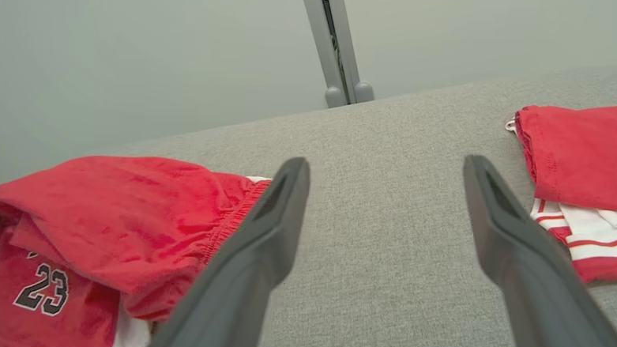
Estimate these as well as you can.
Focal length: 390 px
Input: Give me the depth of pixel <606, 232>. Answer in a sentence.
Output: Measured from the camera, pixel <606, 232> is 0.248 metres away.
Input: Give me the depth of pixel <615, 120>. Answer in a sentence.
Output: Measured from the camera, pixel <615, 120> is 0.308 metres away.
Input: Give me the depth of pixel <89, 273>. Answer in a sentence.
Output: Measured from the camera, pixel <89, 273> is 0.255 metres away.
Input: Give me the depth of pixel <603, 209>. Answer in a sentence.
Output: Measured from the camera, pixel <603, 209> is 0.261 metres away.
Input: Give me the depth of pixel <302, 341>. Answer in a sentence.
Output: Measured from the camera, pixel <302, 341> is 0.270 metres away.
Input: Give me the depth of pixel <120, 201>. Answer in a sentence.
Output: Measured from the camera, pixel <120, 201> is 0.310 metres away.
